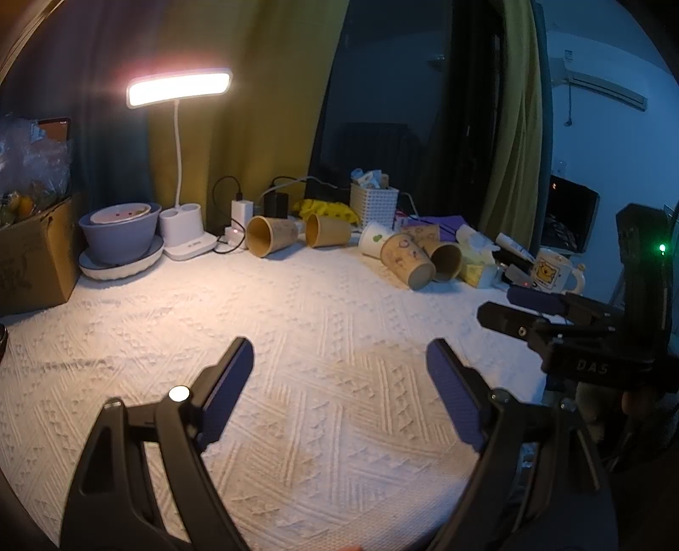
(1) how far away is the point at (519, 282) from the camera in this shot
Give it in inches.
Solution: 16.0
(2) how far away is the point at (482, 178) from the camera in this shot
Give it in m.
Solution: 1.032
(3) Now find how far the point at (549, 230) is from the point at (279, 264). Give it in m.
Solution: 1.707
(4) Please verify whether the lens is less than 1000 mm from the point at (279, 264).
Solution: yes
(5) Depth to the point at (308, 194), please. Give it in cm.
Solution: 63.3
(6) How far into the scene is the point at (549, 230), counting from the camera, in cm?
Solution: 126.2
